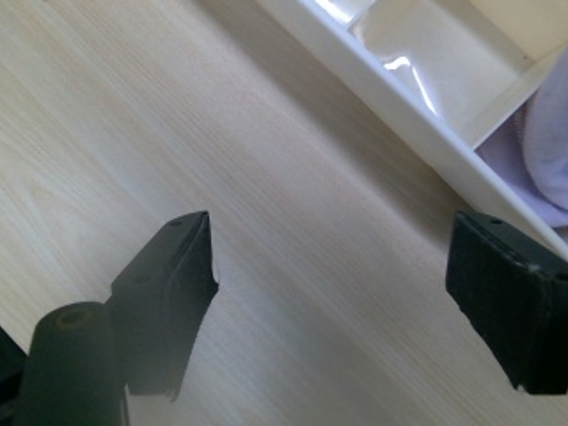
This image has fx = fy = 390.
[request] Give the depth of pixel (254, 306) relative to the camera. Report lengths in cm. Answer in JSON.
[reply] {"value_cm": 18.9}
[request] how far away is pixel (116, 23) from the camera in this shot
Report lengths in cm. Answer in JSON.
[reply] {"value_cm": 19.2}
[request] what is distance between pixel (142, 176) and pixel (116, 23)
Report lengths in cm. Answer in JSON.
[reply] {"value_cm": 7.6}
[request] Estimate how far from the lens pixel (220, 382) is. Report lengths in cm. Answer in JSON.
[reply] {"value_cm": 19.6}
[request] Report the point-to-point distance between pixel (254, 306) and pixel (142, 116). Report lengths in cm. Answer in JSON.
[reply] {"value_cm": 10.9}
